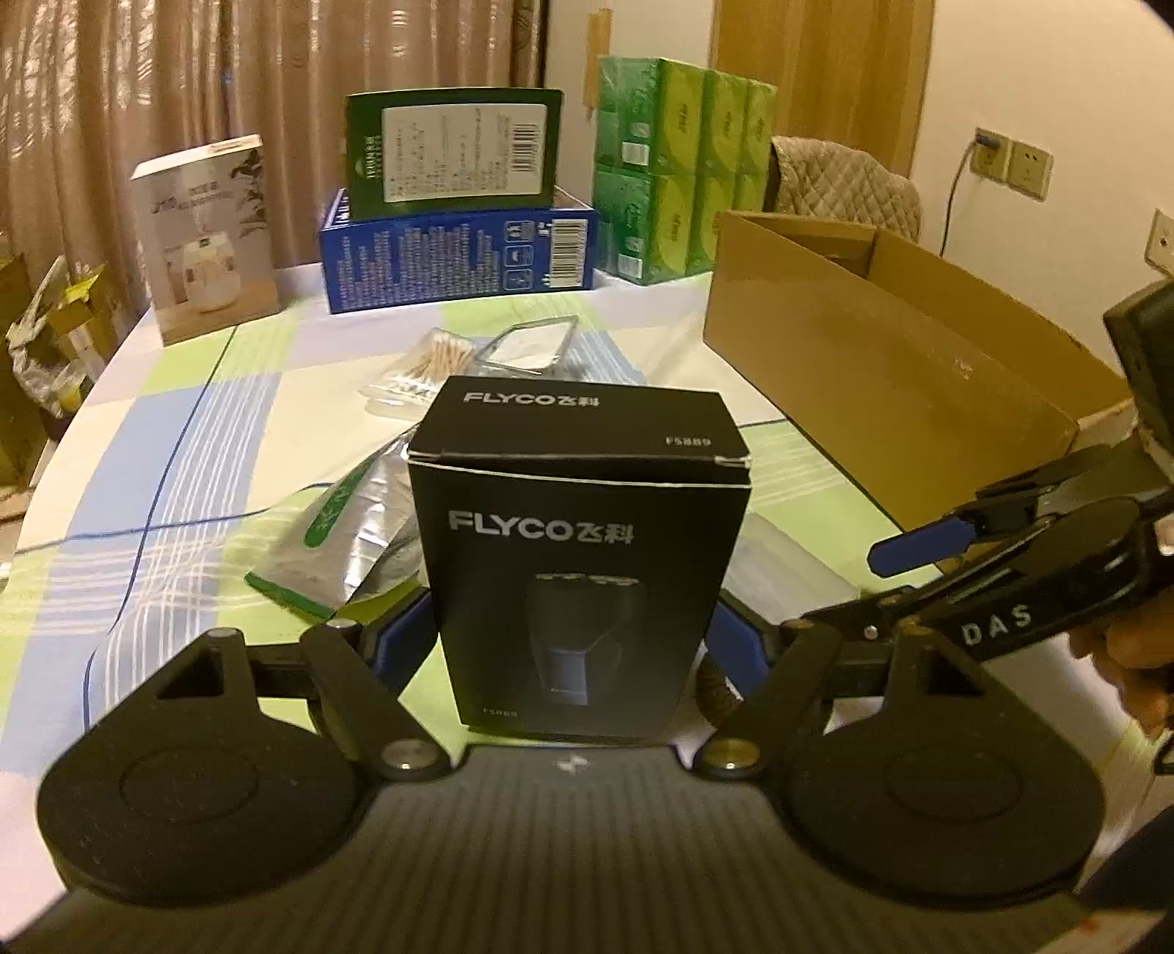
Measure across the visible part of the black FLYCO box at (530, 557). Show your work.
Real size: about 6.5 cm
Edges: (424, 552), (725, 567)
Apparent size = sqrt((725 - 424)^2 + (567 - 552)^2) = 301 px
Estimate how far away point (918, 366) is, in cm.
27.3
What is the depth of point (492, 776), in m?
0.06
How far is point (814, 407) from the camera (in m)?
0.37
